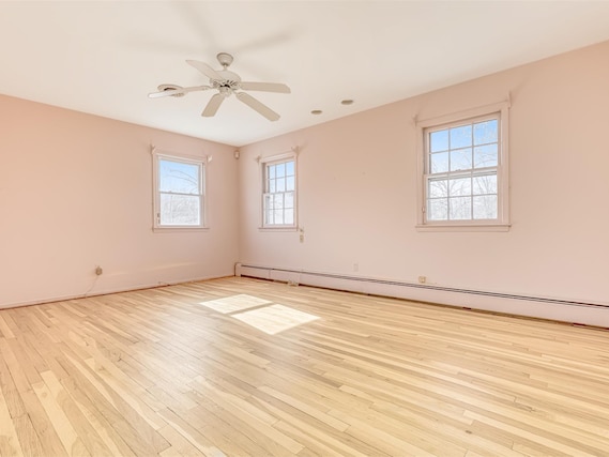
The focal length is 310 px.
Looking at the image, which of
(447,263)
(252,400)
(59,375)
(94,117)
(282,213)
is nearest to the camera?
(252,400)

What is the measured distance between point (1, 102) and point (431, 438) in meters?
5.82

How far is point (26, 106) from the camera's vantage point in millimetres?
4270

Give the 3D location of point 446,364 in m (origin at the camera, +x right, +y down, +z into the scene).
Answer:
(1.04, 0.99, 2.28)

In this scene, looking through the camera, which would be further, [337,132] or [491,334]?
[337,132]

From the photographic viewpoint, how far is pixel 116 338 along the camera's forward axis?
9.57 feet

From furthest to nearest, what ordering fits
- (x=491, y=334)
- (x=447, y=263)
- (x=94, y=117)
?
1. (x=94, y=117)
2. (x=447, y=263)
3. (x=491, y=334)

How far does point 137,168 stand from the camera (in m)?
5.34

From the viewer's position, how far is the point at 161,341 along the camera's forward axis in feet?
9.26

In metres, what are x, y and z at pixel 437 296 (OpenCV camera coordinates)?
(1.72, 0.88, 4.04)

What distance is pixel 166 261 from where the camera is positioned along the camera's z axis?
5.70 meters

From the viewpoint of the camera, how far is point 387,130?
4.51 meters

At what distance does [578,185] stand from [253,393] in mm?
3602

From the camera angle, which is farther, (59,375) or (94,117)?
(94,117)

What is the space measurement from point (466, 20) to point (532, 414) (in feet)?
9.69

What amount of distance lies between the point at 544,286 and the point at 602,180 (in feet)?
3.86

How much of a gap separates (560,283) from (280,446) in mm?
3324

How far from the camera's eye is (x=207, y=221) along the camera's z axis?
20.7 ft

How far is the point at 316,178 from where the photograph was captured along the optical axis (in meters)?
5.43

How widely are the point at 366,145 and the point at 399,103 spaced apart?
73 cm

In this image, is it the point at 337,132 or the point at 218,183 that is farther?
the point at 218,183

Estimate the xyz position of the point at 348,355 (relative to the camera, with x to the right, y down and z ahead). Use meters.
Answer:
(0.35, 1.00, 2.46)

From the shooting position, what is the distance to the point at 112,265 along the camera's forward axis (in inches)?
199
